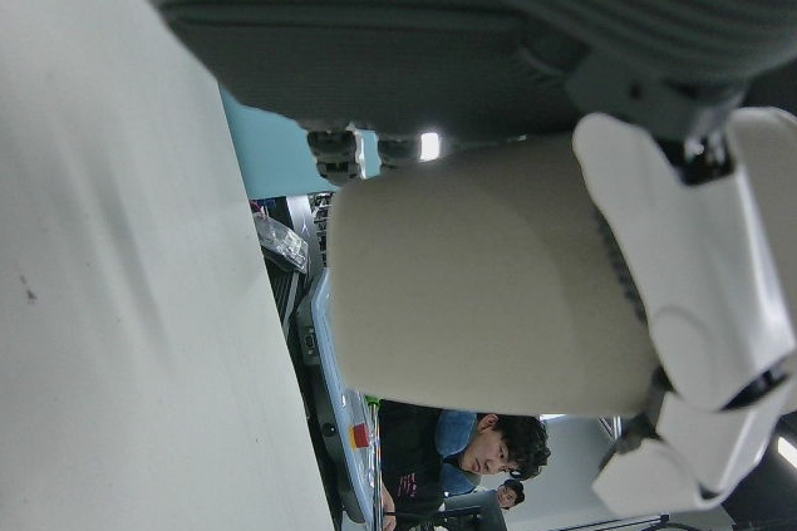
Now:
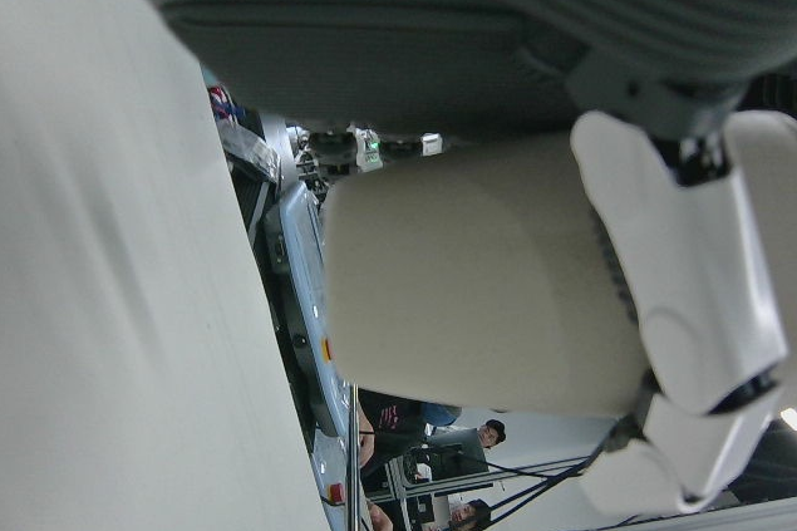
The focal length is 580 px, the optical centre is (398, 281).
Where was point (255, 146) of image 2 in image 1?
[286, 238]
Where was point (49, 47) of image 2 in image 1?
[138, 220]
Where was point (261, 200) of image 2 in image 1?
[292, 292]
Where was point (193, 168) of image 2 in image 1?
[242, 288]
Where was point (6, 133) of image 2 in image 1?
[110, 311]
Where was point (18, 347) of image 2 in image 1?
[118, 501]
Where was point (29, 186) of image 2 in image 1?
[125, 352]
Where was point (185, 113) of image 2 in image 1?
[235, 239]
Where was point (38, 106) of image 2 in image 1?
[131, 277]
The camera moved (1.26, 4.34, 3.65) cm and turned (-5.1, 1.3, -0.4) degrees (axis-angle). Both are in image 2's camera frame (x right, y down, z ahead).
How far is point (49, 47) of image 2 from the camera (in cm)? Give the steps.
Match in image 1: (138, 220)
Lens distortion: small
Without the rotation = (138, 220) rotated by (5.1, -1.3, 0.4) degrees = (119, 164)
Disparity in y = 164 - 47 = 117 px
Pixels from centre = 164 - 281 = -117 px
Depth = (focal length · move down - pixels from centre · move ahead) / disparity = (580 · 4.34 - (-117) · 3.65) / 117 = (2517.2 - (-427.05)) / 117 = 2944.25 / 117 = 25.2 cm
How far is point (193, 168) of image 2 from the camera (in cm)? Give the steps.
Match in image 1: (242, 288)
Lens distortion: small
Without the rotation = (242, 288) rotated by (5.1, -1.3, 0.4) degrees = (227, 235)
Disparity in y = 235 - 168 = 67 px
Pixels from centre = 235 - 281 = -46 px
Depth = (focal length · move down - pixels from centre · move ahead) / disparity = (580 · 4.34 - (-46) · 3.65) / 67 = (2517.2 - (-167.9)) / 67 = 2685.1 / 67 = 40.1 cm
